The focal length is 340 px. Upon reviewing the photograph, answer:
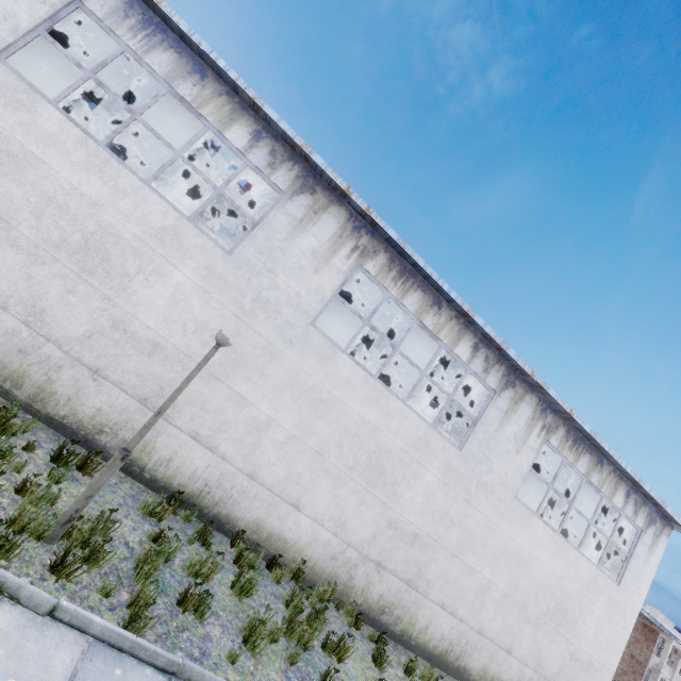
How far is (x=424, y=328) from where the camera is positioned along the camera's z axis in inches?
372

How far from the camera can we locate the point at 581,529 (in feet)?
47.3

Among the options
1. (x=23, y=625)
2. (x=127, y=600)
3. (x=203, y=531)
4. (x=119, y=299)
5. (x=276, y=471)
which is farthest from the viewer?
(x=276, y=471)

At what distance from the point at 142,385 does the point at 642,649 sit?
56833 millimetres

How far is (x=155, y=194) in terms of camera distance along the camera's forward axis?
24.2ft

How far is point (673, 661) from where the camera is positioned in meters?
37.1

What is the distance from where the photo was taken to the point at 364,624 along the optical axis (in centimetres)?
844

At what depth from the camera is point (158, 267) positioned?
7.33 metres

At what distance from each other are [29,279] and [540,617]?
1579 centimetres

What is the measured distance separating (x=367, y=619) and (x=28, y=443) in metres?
8.39

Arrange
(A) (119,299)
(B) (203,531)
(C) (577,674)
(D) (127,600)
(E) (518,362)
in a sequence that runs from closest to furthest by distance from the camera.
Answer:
(D) (127,600), (B) (203,531), (A) (119,299), (E) (518,362), (C) (577,674)

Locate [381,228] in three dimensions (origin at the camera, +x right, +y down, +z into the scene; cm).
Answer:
(104, -286, 867)

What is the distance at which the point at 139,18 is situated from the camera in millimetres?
7402

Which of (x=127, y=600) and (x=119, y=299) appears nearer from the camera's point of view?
(x=127, y=600)

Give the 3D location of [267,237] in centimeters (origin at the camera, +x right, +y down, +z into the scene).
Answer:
(-173, -244, 810)

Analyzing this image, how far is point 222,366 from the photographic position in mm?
7668

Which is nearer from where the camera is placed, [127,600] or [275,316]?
[127,600]

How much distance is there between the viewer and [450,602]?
30.5 ft

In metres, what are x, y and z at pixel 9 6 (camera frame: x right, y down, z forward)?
(-6.49, -6.53, 6.67)

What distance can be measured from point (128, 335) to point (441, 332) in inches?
301

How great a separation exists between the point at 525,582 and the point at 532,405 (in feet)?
17.1

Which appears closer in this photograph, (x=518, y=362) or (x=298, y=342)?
(x=298, y=342)

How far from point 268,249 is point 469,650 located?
1206 centimetres
